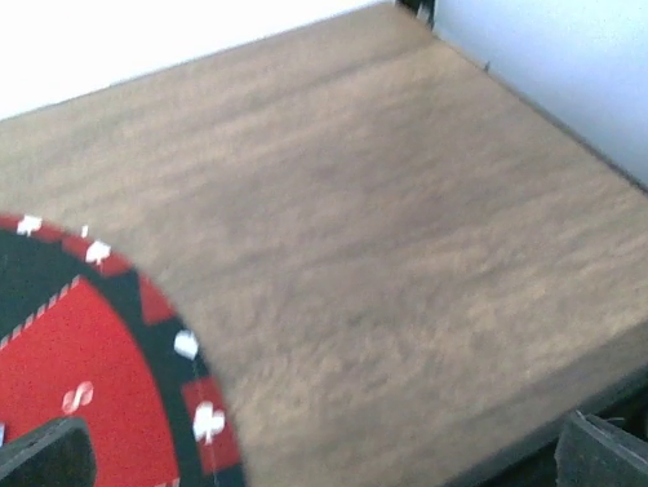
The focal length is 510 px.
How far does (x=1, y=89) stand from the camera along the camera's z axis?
416mm

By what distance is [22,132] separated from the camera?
387 mm

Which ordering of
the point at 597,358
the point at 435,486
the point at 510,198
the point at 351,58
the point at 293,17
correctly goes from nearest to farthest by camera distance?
the point at 435,486 → the point at 597,358 → the point at 510,198 → the point at 351,58 → the point at 293,17

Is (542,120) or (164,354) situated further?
(542,120)

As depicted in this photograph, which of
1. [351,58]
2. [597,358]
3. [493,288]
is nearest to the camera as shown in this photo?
[597,358]

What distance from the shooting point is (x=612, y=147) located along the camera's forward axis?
1.202 ft

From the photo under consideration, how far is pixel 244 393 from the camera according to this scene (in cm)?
22.3

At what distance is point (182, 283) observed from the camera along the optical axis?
27.0 cm

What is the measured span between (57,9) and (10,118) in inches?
3.67

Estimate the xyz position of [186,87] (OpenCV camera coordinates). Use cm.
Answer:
(-11.0, -12.5, 40.7)

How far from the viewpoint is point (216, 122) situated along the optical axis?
369mm

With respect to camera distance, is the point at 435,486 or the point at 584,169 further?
the point at 584,169

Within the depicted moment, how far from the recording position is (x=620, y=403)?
0.551 feet

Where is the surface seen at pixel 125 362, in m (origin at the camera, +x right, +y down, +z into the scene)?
(-0.096, 0.057, 0.238)

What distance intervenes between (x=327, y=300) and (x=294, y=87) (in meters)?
0.203

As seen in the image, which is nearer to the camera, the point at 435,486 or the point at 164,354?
the point at 435,486

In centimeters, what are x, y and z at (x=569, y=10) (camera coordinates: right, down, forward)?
(17.0, -16.1, 35.7)

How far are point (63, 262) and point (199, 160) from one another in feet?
0.357

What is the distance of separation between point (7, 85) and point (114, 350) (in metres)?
0.299

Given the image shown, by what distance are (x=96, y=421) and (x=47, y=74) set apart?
33.0 centimetres

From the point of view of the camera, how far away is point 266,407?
0.218m

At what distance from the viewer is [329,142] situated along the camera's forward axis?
339 millimetres

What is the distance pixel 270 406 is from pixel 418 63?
0.291m
